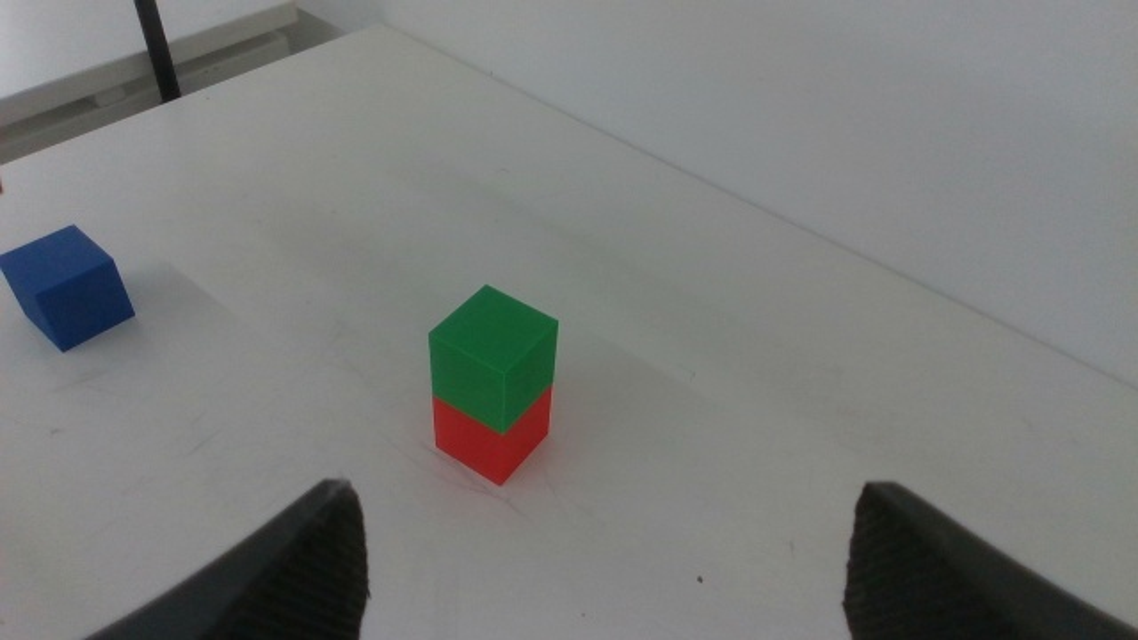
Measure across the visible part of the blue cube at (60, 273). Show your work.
Real size ≈ 6.9 cm
Endpoints: (43, 239), (93, 335)
Apparent size = √((93 − 43)² + (335 − 239)²) = 108 px
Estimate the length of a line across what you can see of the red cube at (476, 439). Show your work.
Real size ≈ 6.8 cm
Endpoints: (435, 443), (547, 434)
Apparent size = √((547 − 435)² + (443 − 434)²) = 112 px
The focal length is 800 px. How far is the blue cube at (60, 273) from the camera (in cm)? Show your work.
Depth = focal length × real size ÷ apparent size = 800 × 6.9 ÷ 108 = 51.1 cm
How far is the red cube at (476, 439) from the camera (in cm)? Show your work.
Depth = focal length × real size ÷ apparent size = 800 × 6.8 ÷ 112 = 48.6 cm
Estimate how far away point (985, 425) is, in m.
0.552
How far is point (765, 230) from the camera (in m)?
0.679
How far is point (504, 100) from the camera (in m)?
0.790
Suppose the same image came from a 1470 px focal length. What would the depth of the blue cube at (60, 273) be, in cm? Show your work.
Depth = focal length × real size ÷ apparent size = 1470 × 6.9 ÷ 108 = 93.9 cm
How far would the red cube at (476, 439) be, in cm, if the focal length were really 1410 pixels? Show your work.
Depth = focal length × real size ÷ apparent size = 1410 × 6.8 ÷ 112 = 85.6 cm
